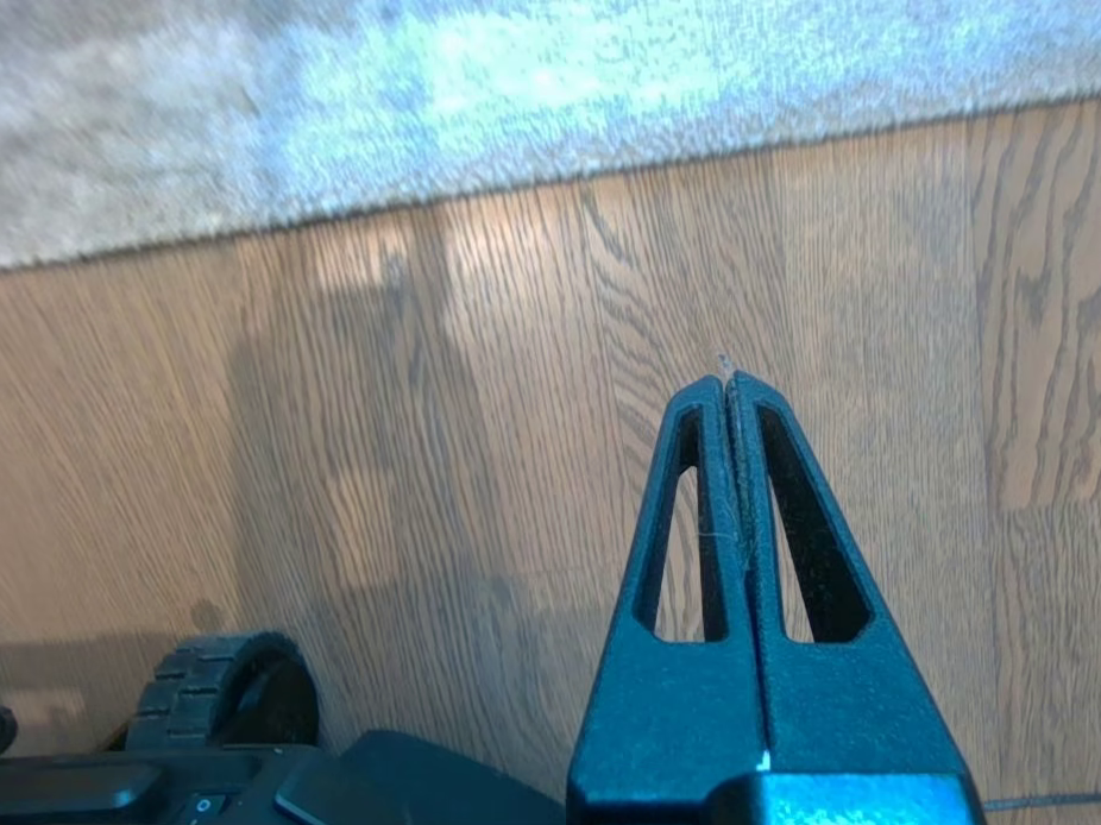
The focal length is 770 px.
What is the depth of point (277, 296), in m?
0.52
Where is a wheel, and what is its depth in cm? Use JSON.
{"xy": [230, 693], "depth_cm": 48.6}
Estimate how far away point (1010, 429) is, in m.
0.53
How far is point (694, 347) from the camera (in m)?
0.52
